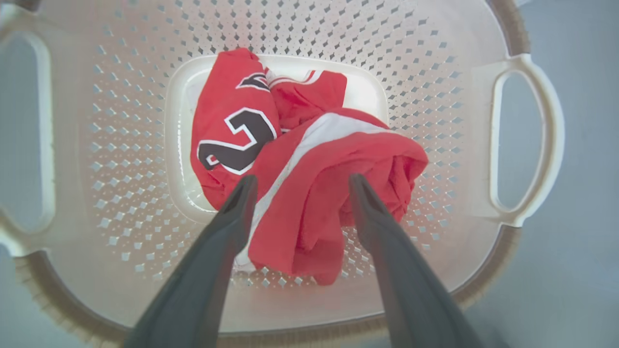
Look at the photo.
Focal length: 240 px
Q: camera to the spot at (247,53) distance pls
Use inches. Reply in plain English.
A: It's about 9.0 inches away.
Q: Is the basket @ (435,72) located more distant from the camera compared to the clothes @ (314,183)? Answer yes or no.
A: Yes
Q: distance from camera to the spot at (341,79) (inches)? Reply in plain English.
A: I'd estimate 10.4 inches.
Q: Which is farther out, the spot at (232,70) or the spot at (344,150)? Reply in plain English.
A: The farther one is the spot at (232,70).
Q: Using depth, how far is the clothes @ (314,183) from the basket @ (435,72) (inches)? Reply in plain English.
A: Around 6.8 inches.
